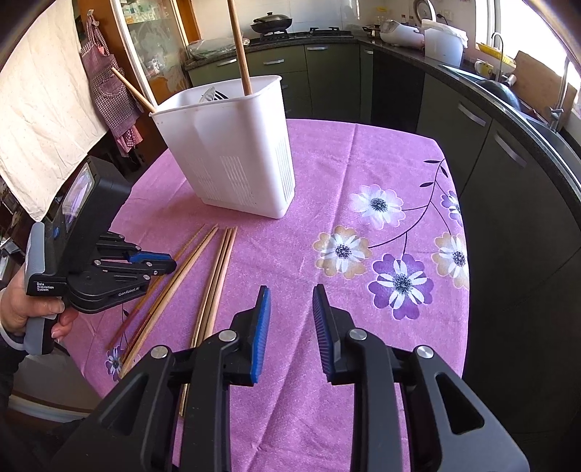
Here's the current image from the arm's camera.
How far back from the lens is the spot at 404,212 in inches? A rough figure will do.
Its depth is about 10 in.
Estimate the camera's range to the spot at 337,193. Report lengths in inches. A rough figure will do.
The depth is 11 in.
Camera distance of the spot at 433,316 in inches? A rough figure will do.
7 in.
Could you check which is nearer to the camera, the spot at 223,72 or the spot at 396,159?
The spot at 396,159, by the look of it.
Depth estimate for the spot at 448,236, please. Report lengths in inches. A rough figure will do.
Around 9 in.
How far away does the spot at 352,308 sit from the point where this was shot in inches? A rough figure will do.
8 in, roughly.
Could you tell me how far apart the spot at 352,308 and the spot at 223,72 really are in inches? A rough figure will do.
Estimated: 69 in.
